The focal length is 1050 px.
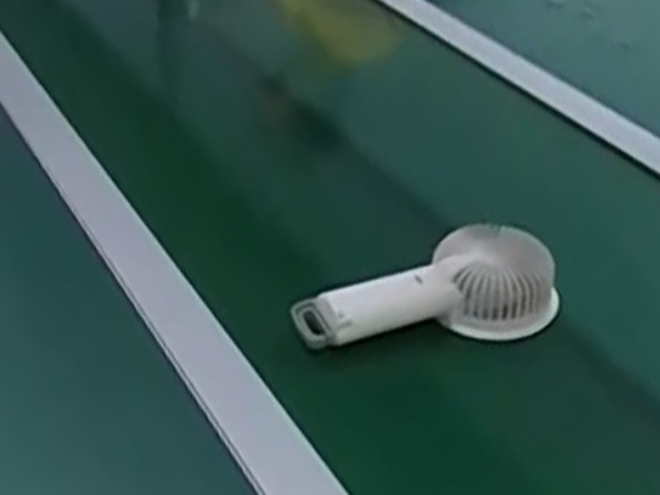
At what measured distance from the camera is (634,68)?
3.286 feet

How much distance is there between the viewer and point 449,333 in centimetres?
69.8

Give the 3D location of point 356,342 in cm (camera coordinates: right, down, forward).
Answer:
(1.7, 6.1, 68.0)

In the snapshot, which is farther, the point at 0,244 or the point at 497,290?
the point at 0,244

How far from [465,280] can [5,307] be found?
441mm

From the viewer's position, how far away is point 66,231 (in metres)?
0.894

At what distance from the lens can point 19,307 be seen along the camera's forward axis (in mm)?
926

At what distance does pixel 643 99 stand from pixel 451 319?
413 mm

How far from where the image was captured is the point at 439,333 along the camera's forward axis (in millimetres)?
697

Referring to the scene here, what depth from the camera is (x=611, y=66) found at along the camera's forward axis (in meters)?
1.012

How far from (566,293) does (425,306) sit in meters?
0.112

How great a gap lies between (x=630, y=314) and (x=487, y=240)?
0.444 ft

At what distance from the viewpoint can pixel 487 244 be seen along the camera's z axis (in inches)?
27.26

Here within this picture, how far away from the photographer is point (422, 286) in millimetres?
686

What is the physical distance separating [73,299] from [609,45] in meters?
0.563

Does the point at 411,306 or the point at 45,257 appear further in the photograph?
the point at 45,257

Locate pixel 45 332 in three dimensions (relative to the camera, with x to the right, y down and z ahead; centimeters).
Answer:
(-25.8, 7.7, 95.7)

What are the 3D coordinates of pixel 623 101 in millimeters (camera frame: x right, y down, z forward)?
(280, -140, 1005)

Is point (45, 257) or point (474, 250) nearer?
point (474, 250)

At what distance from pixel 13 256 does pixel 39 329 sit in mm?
93

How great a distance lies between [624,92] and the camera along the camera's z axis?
39.56 inches
